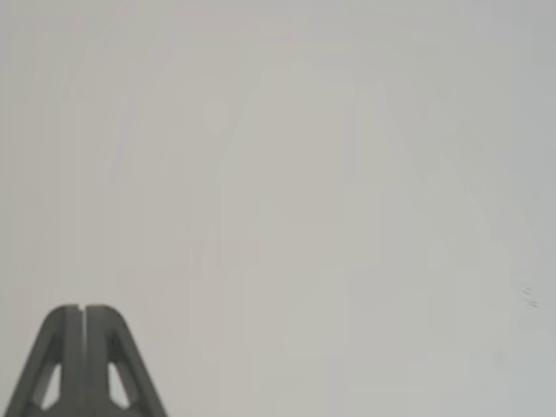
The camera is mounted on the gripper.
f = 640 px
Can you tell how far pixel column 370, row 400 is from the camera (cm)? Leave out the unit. 75.8
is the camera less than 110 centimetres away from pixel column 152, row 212 Yep
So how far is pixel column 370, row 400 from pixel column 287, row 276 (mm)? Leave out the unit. 207
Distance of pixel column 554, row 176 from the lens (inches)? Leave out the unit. 24.2
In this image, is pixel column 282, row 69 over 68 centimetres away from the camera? Nope
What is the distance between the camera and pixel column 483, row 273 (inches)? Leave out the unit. 26.4
